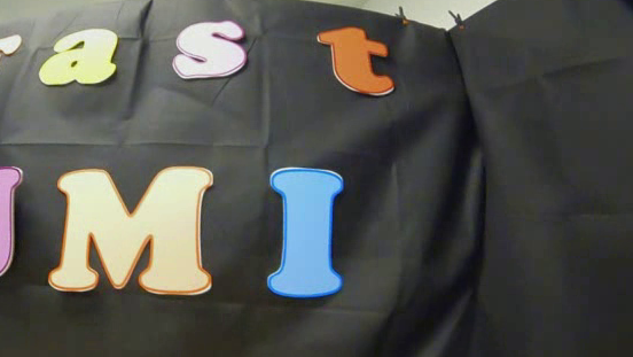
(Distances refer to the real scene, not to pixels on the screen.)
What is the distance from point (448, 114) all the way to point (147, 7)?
0.972 metres

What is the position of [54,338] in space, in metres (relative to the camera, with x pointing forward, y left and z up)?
(0.618, 0.598, -0.400)

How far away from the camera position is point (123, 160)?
2.638 ft

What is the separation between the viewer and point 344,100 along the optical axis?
0.978m

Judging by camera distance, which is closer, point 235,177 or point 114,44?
point 235,177

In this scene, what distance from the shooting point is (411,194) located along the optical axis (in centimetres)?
90.4

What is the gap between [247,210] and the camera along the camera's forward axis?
819 millimetres

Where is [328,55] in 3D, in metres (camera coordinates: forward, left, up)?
(1.033, -0.061, 0.407)

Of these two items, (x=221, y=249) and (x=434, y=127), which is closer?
(x=221, y=249)

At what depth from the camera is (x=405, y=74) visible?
1.048m

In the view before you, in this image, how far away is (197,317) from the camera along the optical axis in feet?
2.357

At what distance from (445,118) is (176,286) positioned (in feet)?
2.836

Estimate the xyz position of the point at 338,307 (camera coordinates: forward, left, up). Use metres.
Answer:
(0.788, -0.060, -0.318)

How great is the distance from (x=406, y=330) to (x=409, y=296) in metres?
0.090

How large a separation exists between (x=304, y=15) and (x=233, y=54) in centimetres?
30.2

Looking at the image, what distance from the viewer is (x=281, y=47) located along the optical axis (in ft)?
3.342

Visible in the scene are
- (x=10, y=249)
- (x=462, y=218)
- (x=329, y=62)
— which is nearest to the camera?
(x=10, y=249)

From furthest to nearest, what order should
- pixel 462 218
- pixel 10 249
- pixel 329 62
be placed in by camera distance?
pixel 329 62 → pixel 462 218 → pixel 10 249

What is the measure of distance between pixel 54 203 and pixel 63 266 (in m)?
0.182

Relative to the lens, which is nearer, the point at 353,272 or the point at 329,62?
the point at 353,272

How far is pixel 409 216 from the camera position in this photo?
0.883 meters

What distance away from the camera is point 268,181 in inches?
33.65

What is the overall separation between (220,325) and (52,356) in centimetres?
43.4
